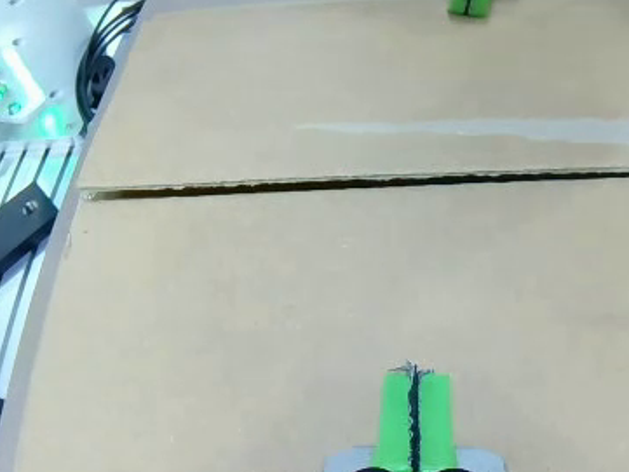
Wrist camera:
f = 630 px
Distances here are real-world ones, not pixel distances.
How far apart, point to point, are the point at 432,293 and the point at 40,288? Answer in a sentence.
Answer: It comes to 24.5 centimeters.
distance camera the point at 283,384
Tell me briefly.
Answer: Looks like 16.5 centimeters.
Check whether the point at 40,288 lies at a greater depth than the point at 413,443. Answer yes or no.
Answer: Yes.
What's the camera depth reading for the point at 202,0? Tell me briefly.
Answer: Depth: 48.1 centimeters.
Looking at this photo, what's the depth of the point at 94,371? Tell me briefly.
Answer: Depth: 17.5 centimeters.
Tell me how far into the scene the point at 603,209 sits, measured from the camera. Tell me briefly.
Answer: Somewhere near 18.6 centimeters.
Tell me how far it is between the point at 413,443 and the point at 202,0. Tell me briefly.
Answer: roughly 44.9 centimeters
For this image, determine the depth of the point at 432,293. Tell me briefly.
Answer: 17.6 centimeters, roughly.
